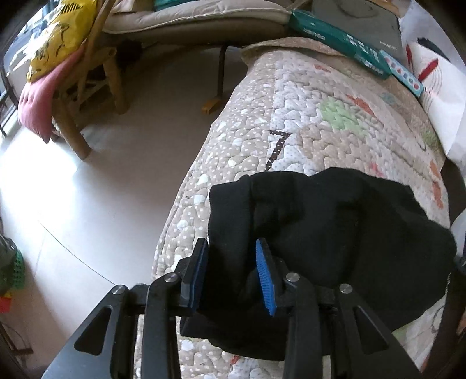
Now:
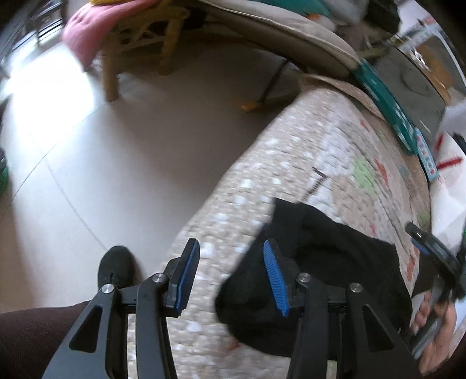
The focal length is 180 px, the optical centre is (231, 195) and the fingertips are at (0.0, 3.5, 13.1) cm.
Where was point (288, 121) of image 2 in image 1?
[235, 99]
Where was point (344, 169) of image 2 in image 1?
[311, 117]
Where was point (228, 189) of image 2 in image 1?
[186, 192]
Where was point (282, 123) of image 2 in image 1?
[230, 104]
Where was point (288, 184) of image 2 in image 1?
[245, 160]
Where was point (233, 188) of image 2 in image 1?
[190, 190]
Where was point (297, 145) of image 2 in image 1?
[247, 117]
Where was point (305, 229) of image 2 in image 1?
[261, 202]
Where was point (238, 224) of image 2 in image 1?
[200, 225]
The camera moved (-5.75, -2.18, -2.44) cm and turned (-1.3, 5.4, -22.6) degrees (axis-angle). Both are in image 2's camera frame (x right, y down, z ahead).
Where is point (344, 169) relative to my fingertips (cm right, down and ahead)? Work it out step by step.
In image 1: (311, 117)
Lens distortion: too large to triangulate
Estimated depth ~ 23.5 cm
Right of the camera ~ 17.5 cm
Down from the camera ~ -4.0 cm
From the fingertips = (right, down, depth) - fingertips = (17.5, -4.0, 23.5) - (0.0, 3.5, 13.1) = (17.5, -7.5, 10.4) cm
Would the fingertips close on that exact spot? no
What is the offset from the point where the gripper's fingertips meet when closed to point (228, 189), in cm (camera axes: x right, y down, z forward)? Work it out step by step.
In image 1: (186, 192)
Lens distortion: small
Without the rotation = (186, 192) rotated by (1.3, -5.4, 22.6) degrees = (173, 167)
Parallax in x = 173 - 228 = -55 px
Pixels from centre = 173 - 231 = -58 px
Depth = (focal length * move right - pixels from centre * move ahead) / parallax = (180 * (-5.75) - (-58) * (-2.44)) / (-55) = (-1035 - 141.52) / (-55) = -1176.52 / (-55) = 21.4 cm
Right of the camera = (x - centre x) * depth / focal length = (228 - 231) * 21.4 / 180 = -0.4 cm
Down from the camera = (y - centre y) * depth / focal length = (189 - 195) * 21.4 / 180 = -0.7 cm
From the fingertips = (right, down, depth) - fingertips = (-0.4, -0.7, 21.4) - (0.0, 3.5, 13.1) = (-0.4, -4.2, 8.3) cm
Would the fingertips close on that exact spot? no
